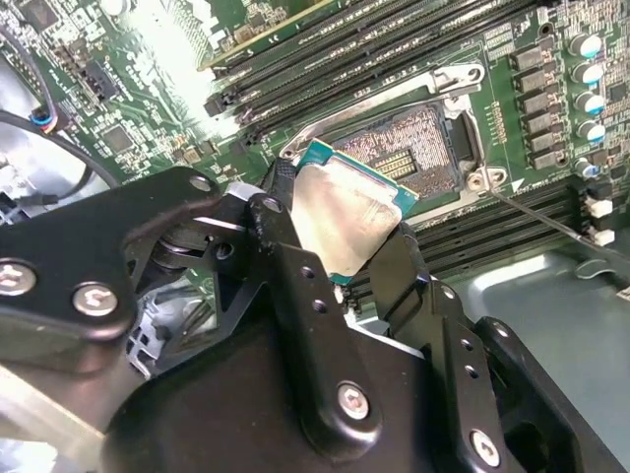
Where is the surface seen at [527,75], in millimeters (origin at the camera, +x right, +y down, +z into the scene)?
(94, -70, 169)

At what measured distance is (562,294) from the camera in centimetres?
21.0

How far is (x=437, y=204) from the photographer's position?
0.21 meters

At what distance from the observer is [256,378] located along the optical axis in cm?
6.5

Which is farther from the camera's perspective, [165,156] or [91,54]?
[165,156]

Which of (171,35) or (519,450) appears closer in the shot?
(519,450)

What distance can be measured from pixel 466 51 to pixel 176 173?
0.14 meters

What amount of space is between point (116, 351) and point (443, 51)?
0.17 metres

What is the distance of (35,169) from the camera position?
0.22 meters

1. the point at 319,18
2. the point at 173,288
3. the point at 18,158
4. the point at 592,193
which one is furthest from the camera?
the point at 173,288

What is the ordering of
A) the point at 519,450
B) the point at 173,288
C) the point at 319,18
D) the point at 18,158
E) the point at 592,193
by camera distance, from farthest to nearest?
the point at 173,288, the point at 18,158, the point at 592,193, the point at 319,18, the point at 519,450

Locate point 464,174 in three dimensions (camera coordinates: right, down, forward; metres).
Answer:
(0.078, -0.031, 0.201)

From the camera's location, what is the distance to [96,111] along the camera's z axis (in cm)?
18.8

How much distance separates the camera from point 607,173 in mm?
202

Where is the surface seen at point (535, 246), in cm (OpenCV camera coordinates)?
(13.0, 0.7, 22.6)

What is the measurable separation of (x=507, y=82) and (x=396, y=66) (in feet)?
0.17

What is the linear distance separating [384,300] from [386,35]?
112 mm

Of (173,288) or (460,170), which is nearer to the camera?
(460,170)

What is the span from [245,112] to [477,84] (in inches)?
4.20

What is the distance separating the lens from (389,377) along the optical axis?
3.13 inches

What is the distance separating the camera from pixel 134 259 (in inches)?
3.19

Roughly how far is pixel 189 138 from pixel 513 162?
16.5cm

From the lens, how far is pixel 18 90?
0.636 ft
